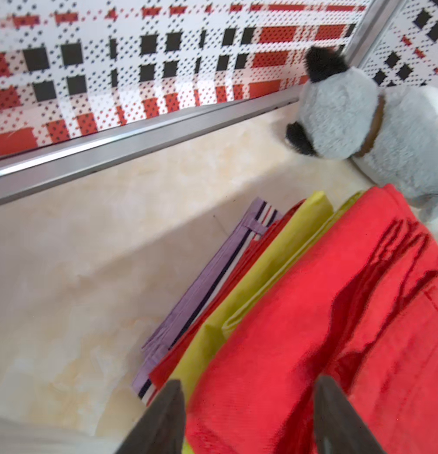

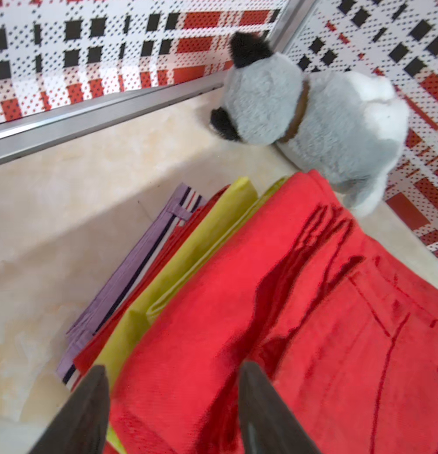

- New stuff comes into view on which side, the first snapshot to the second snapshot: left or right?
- right
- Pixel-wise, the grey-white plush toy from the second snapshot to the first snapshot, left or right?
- right
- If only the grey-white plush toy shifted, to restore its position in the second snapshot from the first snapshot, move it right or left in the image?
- left
